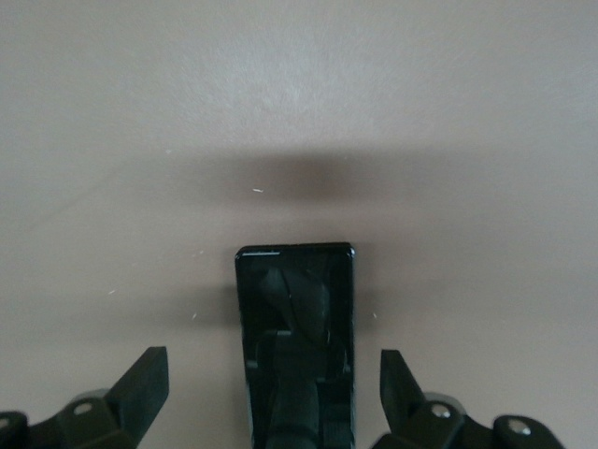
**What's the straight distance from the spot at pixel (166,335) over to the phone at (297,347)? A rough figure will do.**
9 centimetres

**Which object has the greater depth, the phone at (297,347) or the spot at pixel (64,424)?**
The phone at (297,347)

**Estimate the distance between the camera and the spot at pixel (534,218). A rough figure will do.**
22 centimetres

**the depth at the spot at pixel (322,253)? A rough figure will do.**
21 centimetres

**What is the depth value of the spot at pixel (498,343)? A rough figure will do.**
24 centimetres

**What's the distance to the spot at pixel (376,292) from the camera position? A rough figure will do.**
23 centimetres

